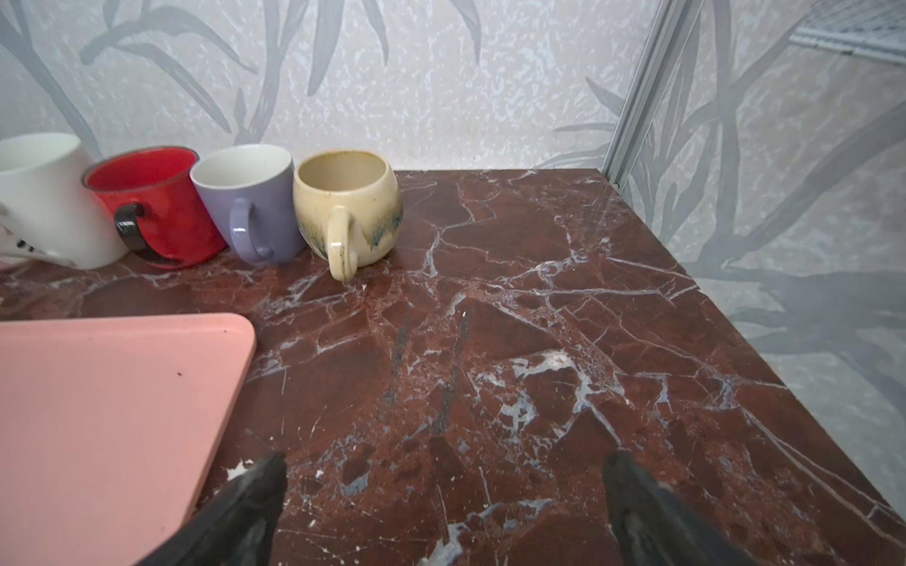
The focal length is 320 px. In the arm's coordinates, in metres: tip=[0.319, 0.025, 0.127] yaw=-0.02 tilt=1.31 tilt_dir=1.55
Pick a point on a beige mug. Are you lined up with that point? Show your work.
Beige mug: at (348, 206)
Spot straight below the gripper: (437, 558)
Gap right in the image ~ -0.074 m
Gap up in the image ~ 0.206 m
Image right, in the arm's axes = (cos(yaw), sin(yaw)) = (cos(-0.02), sin(-0.02)) = (1.000, -0.020)
Image up, in the arm's axes = (-sin(yaw), cos(yaw)) = (0.020, 1.000)
Move = gap right * image right + gap up * image up = -0.074 * (1.000, -0.020) + 0.206 * (0.020, 1.000) = (-0.070, 0.207) m
Target = tip + move = (0.319, 0.025) + (-0.070, 0.207) = (0.249, 0.232) m
Distance to move = sqrt((-0.070)**2 + 0.207**2) = 0.219 m
Lined up (within 0.02 m)? 0.219 >= 0.02, so no
